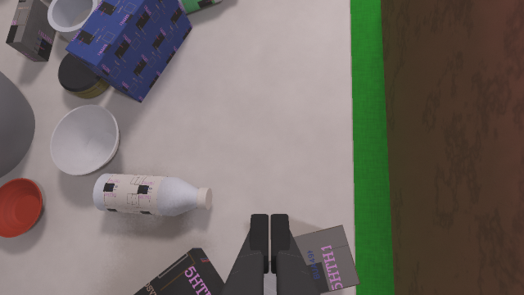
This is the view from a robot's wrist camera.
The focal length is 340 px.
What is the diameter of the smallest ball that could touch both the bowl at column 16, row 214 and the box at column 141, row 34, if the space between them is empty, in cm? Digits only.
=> 19
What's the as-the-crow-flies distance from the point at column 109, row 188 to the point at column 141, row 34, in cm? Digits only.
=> 22
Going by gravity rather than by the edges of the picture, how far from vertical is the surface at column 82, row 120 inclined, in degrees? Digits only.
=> 32
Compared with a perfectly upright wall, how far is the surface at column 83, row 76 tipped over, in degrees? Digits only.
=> 90
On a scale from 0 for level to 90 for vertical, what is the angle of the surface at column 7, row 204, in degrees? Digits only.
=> 45
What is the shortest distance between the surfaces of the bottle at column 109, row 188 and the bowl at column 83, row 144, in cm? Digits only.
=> 1
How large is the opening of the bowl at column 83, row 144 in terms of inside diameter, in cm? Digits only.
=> 10
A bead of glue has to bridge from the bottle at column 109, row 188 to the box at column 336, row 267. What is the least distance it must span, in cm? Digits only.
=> 13
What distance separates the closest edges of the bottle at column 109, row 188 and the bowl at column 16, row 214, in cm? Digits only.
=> 10
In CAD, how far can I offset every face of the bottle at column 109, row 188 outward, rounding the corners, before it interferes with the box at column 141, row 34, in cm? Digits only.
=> 13
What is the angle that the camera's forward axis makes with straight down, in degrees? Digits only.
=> 18
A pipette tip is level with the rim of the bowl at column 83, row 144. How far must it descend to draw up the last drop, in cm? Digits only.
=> 4
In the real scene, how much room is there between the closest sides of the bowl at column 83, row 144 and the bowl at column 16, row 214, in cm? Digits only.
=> 5
